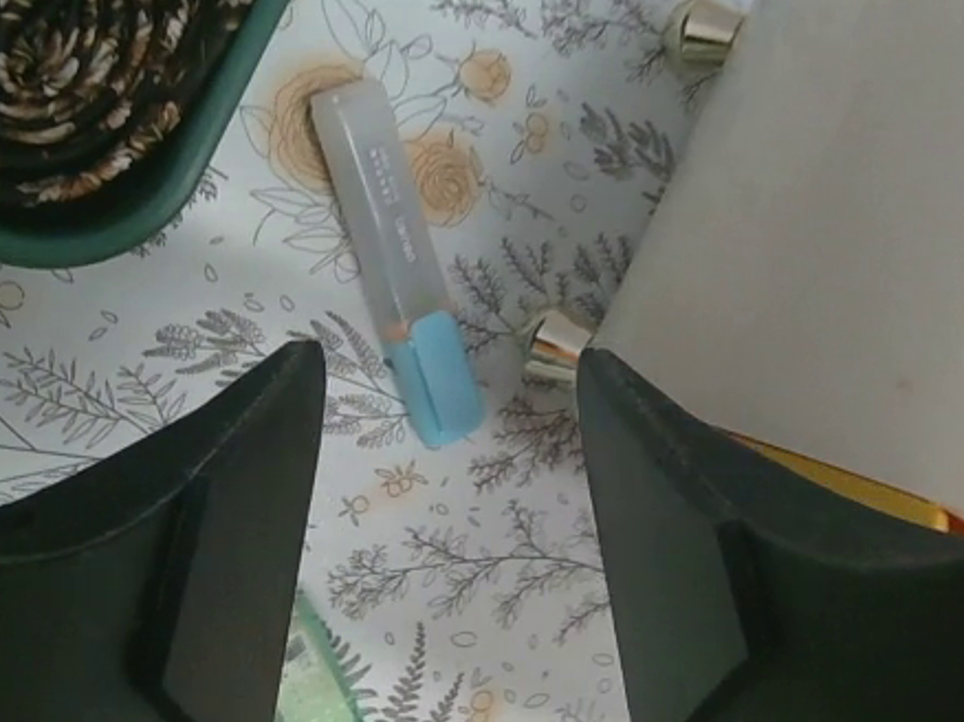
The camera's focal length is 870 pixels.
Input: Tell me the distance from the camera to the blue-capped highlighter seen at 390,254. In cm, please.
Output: 26.0cm
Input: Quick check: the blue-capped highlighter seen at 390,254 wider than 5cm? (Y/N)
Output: N
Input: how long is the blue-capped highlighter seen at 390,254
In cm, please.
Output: 11.5cm
